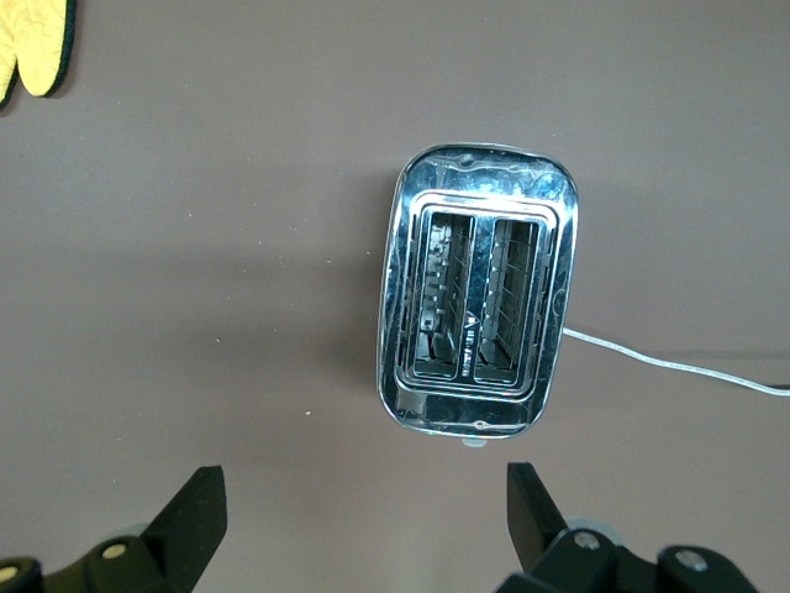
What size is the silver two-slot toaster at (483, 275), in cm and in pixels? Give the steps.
Actual size ≈ 25.9 cm
Edges: (476, 443), (490, 144)
Size in pixels = √((490 - 476)² + (443 - 144)²) = 299 px
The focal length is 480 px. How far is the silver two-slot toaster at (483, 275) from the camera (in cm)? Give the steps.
Distance from the camera = focal length · actual size / size in pixels = 480 · 25.9 / 299 = 41.6 cm
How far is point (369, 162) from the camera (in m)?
0.556
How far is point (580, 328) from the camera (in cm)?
57.9
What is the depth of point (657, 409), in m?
0.593
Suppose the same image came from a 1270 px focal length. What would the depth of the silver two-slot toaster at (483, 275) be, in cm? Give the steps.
Distance from the camera = focal length · actual size / size in pixels = 1270 · 25.9 / 299 = 110.0 cm
